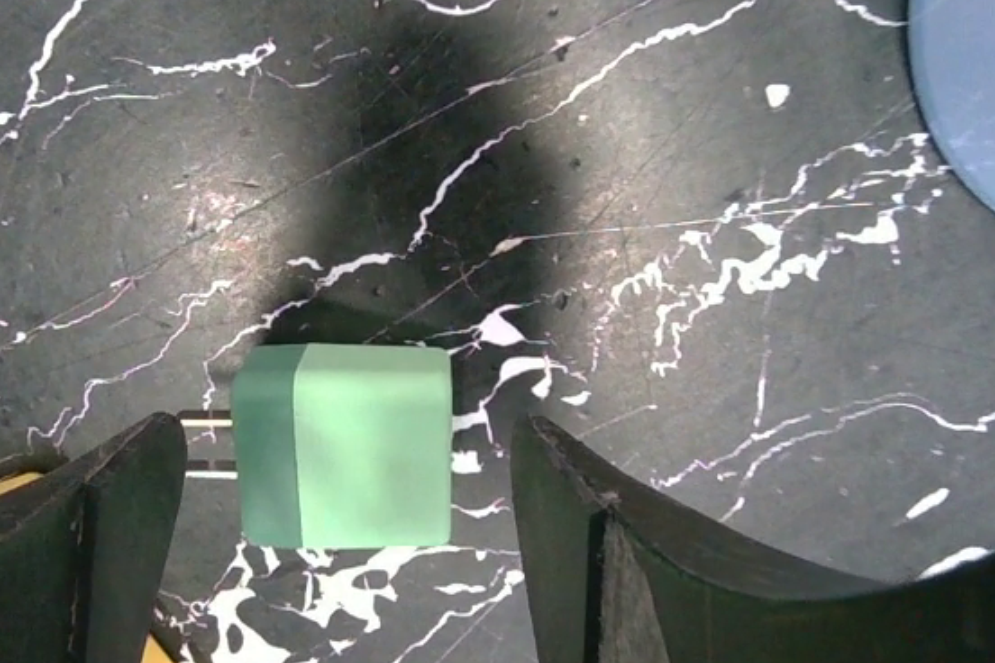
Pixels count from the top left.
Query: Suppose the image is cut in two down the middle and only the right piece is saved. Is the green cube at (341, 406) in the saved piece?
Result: No.
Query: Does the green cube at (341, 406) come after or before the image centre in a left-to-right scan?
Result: Before.
